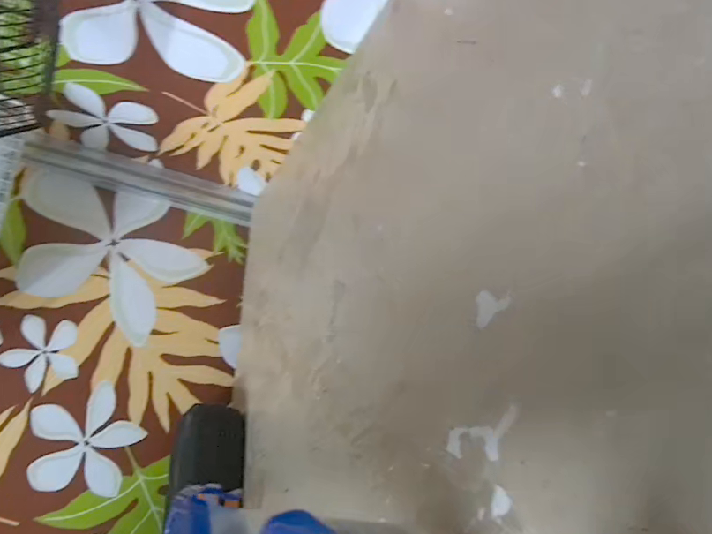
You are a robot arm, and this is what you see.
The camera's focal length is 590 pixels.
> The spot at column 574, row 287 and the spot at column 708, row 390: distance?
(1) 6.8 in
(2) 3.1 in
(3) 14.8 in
(2)
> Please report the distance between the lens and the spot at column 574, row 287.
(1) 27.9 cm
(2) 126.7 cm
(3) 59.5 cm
(1)
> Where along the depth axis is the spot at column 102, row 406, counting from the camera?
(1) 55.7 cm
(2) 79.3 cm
(2)
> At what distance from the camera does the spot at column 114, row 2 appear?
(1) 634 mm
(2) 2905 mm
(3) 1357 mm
(1)
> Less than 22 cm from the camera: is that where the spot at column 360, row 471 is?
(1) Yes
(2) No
(2)
